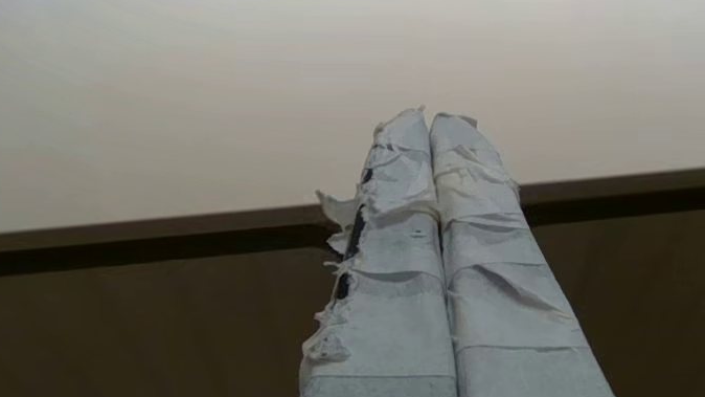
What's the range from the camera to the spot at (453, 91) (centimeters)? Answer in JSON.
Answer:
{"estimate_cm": 37.6}
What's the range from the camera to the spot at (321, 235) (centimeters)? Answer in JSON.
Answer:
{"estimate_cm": 34.5}
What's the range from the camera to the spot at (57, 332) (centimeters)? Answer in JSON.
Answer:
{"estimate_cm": 38.0}
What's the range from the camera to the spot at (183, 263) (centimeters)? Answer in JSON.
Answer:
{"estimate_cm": 34.3}
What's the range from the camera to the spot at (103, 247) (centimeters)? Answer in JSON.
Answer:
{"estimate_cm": 34.2}
